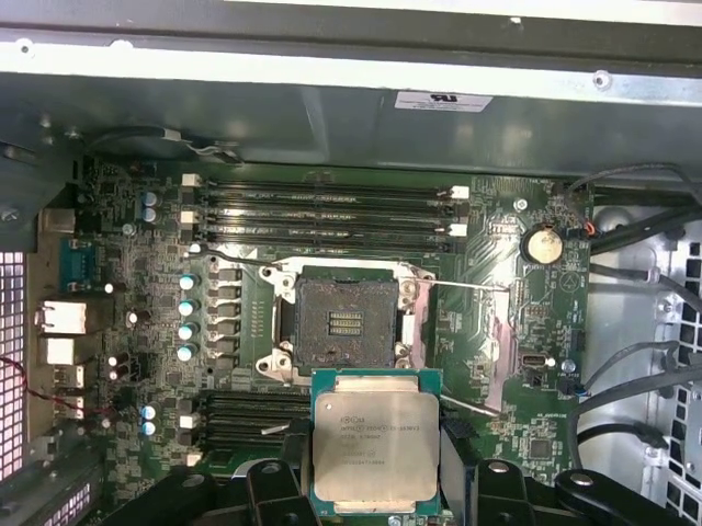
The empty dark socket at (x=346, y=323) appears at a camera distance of 10.1 in.
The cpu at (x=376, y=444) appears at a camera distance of 5.9 in.
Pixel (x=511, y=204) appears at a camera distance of 10.1 in.
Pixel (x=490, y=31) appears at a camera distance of 4.0 in.
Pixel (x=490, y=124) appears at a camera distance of 6.5 in.
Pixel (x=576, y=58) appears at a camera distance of 4.1 in.
